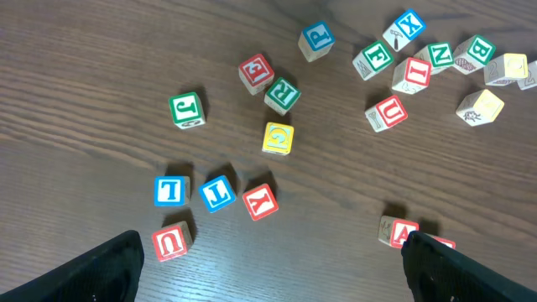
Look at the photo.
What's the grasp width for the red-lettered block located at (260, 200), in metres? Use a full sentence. Width-wise, the red-lettered block located at (260, 200) comes in at 0.030 meters.
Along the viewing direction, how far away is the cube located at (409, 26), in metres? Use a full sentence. The range from the camera to the cube located at (409, 26) is 0.319 meters.
